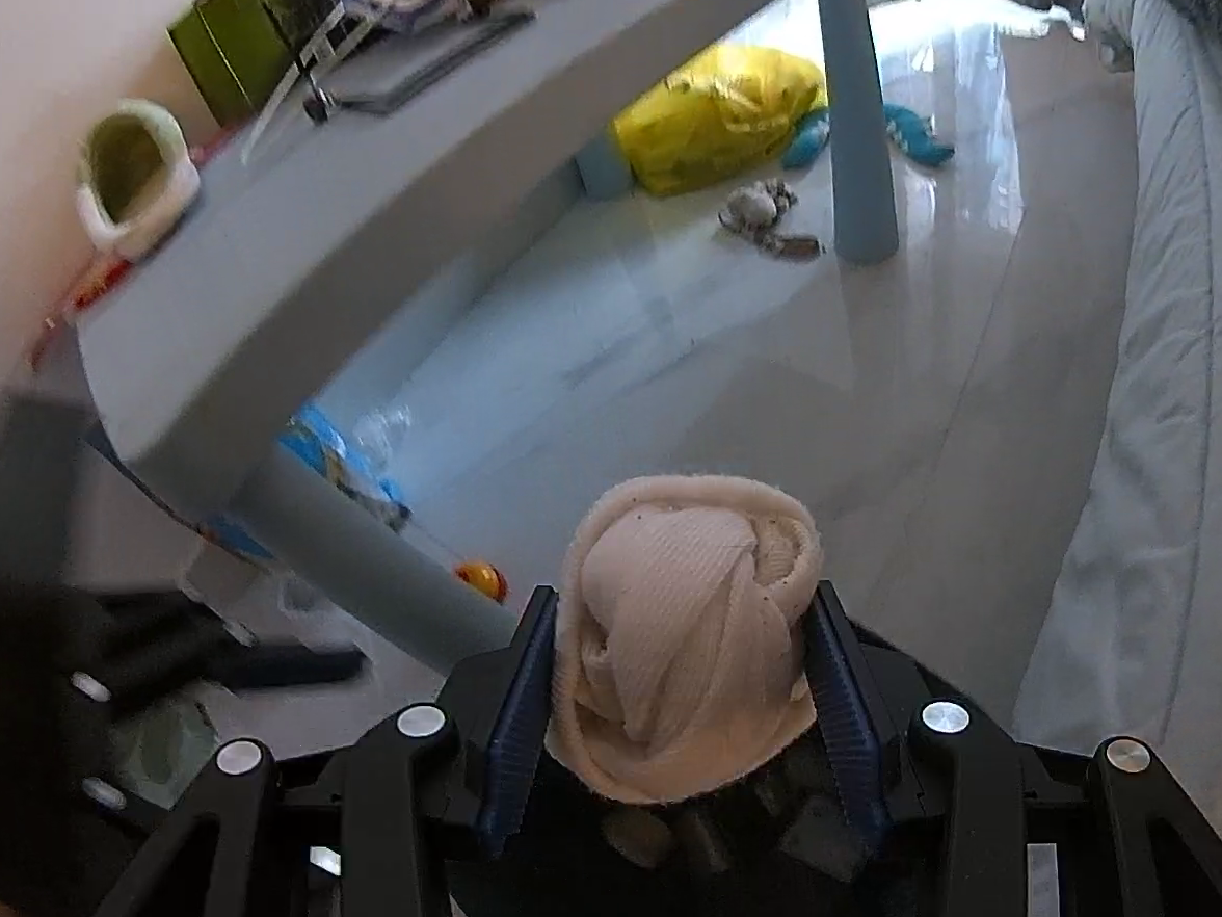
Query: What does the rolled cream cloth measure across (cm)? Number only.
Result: 4.1
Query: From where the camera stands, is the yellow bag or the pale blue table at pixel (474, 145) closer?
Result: pale blue table
